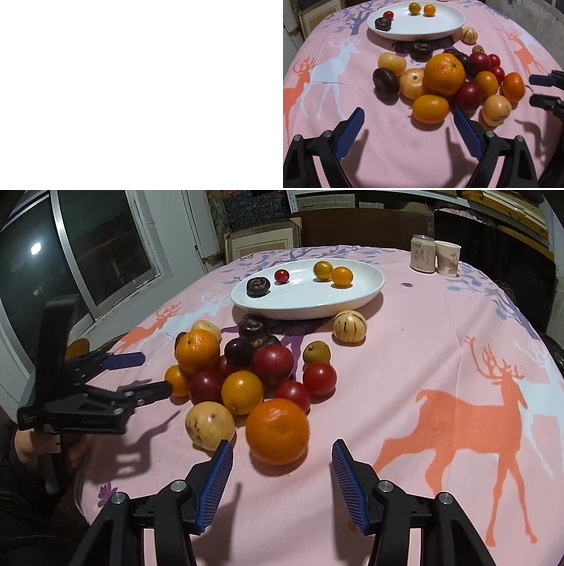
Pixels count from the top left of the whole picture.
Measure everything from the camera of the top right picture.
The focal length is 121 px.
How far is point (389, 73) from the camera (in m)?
0.148
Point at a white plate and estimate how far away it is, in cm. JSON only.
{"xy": [449, 30], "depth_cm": 20.9}
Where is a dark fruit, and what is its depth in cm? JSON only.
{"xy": [383, 24], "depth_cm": 26.6}
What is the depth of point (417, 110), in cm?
12.3
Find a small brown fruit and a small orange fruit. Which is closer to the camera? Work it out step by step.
Small brown fruit: pixel (478, 48), depth ≈ 19.2 cm
Small orange fruit: pixel (430, 108), depth ≈ 11.9 cm
Depths: 11.9 < 19.2
Answer: small orange fruit
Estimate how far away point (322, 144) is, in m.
0.054
